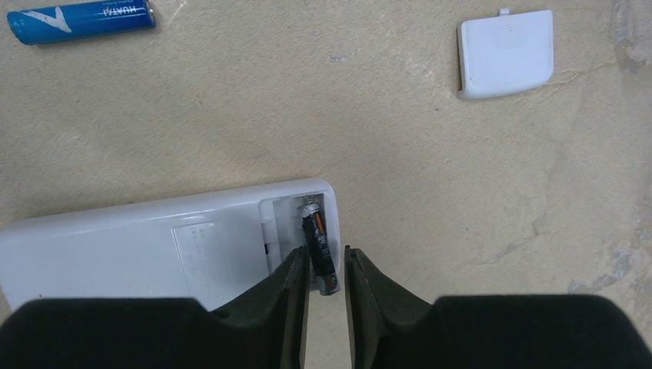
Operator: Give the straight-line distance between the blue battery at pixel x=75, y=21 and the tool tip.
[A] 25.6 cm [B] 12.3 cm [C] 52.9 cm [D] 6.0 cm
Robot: B
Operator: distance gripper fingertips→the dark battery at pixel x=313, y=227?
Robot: 1.4 cm
